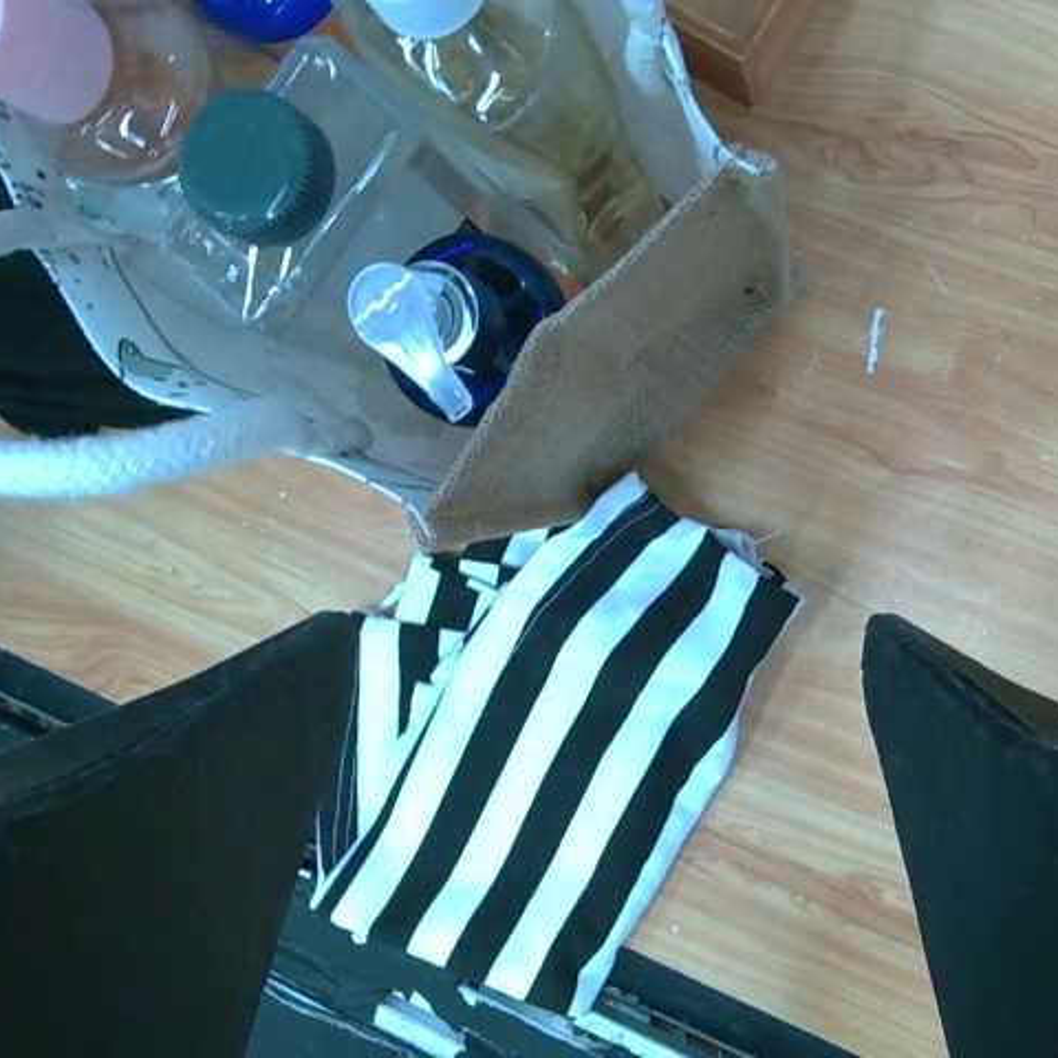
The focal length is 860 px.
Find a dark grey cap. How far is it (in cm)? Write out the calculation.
Location: (254, 159)
Endpoints: (187, 132), (329, 203)
Size in pixels = sqrt((329 - 187)**2 + (203 - 132)**2) = 159 px
Physical size ~ 3.7 cm
Depth = focal length * physical size / size in pixels = 860 * 3.7 / 159 = 20.0 cm
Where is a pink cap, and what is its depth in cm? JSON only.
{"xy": [27, 54], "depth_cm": 19.8}
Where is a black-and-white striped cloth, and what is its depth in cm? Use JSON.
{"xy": [556, 677], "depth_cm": 36.6}
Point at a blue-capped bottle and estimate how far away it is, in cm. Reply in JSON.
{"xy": [450, 318], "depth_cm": 21.5}
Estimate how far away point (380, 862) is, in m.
0.395
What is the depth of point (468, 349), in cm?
21.8
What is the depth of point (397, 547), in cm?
40.2
